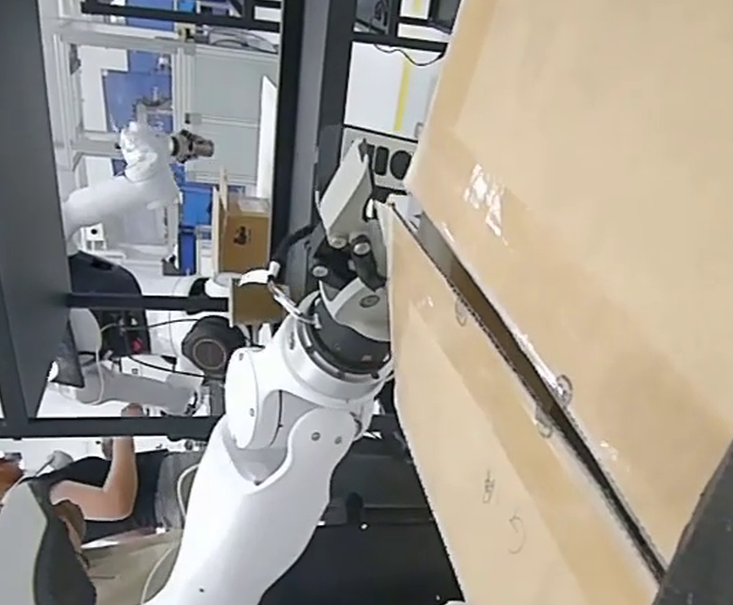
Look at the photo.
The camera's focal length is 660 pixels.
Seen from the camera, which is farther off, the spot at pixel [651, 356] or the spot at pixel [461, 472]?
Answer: The spot at pixel [461, 472]
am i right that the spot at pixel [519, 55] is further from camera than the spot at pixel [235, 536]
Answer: No
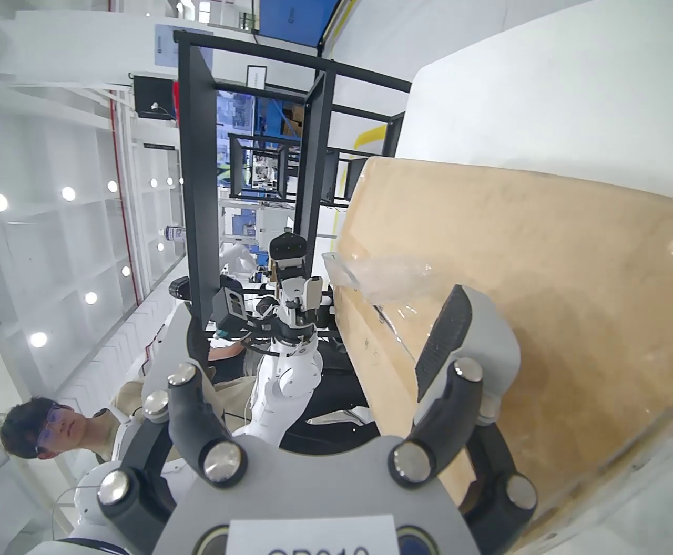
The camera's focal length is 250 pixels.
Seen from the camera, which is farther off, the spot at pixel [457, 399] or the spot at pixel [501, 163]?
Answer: The spot at pixel [501, 163]
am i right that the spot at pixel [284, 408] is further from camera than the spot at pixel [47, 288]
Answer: No
